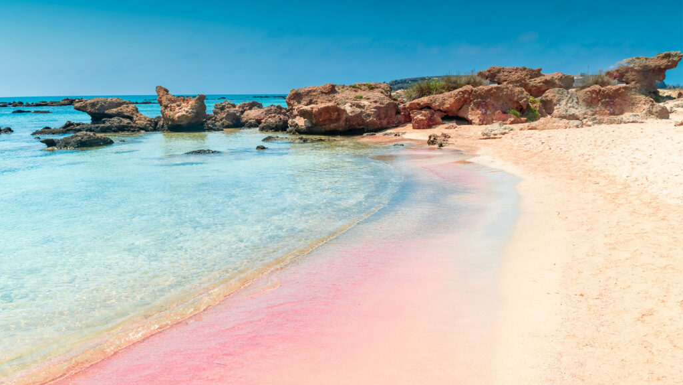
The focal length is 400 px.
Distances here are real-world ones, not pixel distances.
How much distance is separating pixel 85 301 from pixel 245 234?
2.53 meters

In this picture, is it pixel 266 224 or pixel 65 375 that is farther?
pixel 266 224

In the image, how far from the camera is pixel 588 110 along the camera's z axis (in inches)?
764

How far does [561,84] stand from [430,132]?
31.0 feet

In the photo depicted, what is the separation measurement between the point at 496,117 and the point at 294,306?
64.2 feet

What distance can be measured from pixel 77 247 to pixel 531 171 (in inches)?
393

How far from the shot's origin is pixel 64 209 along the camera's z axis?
8131 mm

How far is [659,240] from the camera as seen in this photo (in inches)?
190

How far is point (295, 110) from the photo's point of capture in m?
26.4

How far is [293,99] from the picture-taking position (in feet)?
89.0

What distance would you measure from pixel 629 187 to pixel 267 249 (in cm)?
669

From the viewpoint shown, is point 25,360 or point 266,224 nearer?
point 25,360

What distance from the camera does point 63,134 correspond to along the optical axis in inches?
1075

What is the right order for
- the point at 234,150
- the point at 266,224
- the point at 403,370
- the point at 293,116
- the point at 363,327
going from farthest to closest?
1. the point at 293,116
2. the point at 234,150
3. the point at 266,224
4. the point at 363,327
5. the point at 403,370

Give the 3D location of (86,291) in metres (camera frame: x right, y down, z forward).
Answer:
(-2.88, 1.12, 4.49)

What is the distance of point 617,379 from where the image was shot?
265 centimetres

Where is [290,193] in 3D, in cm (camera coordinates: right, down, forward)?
(-122, 2, 950)

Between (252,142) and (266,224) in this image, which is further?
(252,142)

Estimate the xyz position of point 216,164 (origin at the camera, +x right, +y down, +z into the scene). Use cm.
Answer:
(-457, -103, 1461)

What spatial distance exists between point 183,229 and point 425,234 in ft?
13.1

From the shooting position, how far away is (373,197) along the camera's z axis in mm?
8922

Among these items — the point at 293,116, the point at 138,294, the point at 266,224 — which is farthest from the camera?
the point at 293,116

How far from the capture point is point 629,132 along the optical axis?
42.4ft
